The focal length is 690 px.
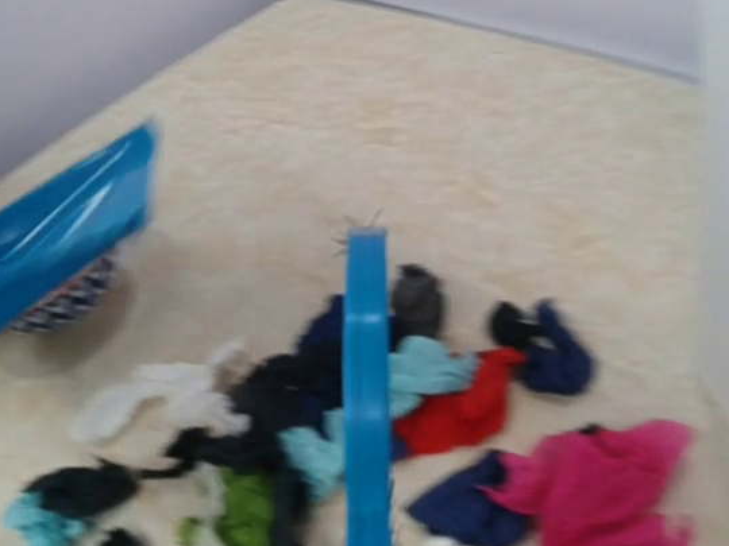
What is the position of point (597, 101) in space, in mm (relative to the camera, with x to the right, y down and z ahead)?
(196, -144, 554)

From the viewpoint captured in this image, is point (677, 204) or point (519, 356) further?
point (677, 204)

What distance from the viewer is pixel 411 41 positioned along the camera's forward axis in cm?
69.0

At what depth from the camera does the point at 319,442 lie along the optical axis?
14.07 inches

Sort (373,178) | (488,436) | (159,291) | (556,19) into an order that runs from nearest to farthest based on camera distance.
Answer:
(488,436)
(159,291)
(373,178)
(556,19)

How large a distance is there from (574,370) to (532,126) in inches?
9.96

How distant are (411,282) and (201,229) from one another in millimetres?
222

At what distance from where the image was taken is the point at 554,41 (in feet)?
2.159

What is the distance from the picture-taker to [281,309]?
45.9 cm

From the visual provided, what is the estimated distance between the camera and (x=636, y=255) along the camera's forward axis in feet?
1.405

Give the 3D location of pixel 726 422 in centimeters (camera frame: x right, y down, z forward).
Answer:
(19.2, 7.9, 33.5)

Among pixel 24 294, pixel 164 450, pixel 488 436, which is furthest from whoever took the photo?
pixel 164 450

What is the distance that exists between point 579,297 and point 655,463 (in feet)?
0.441

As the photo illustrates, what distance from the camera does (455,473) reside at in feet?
1.092

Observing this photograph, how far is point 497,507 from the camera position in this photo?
1.029 feet

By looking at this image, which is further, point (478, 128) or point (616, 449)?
point (478, 128)

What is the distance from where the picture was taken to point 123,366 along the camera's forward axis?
1.476 feet

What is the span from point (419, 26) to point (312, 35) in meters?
0.122

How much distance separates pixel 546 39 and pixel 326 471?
0.504m

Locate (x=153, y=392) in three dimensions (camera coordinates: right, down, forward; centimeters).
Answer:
(-13.6, 7.7, 42.8)

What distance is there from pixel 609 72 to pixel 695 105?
8.8 centimetres

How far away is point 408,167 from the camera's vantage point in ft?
1.772

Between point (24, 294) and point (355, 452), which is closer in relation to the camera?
point (355, 452)
